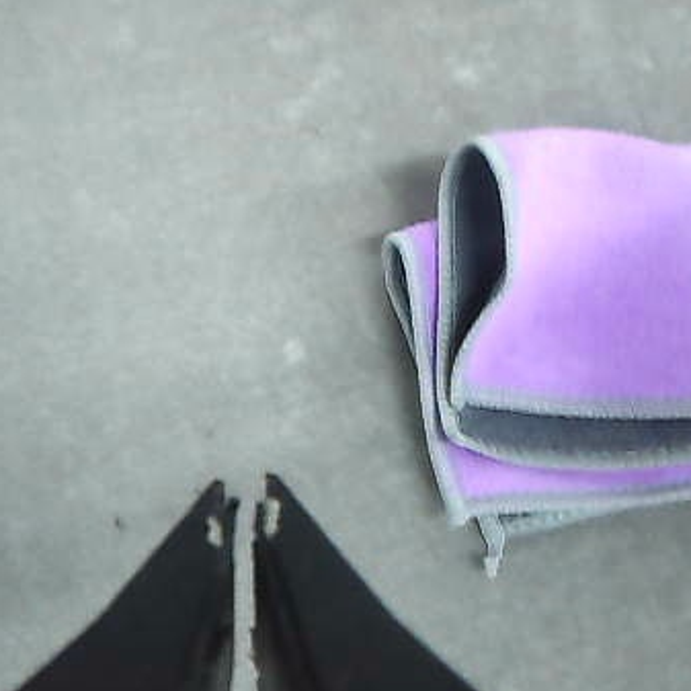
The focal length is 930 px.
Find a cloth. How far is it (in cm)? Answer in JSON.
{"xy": [583, 298], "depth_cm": 33.9}
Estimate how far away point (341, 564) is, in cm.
10.1
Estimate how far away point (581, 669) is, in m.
0.299
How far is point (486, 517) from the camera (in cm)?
31.1
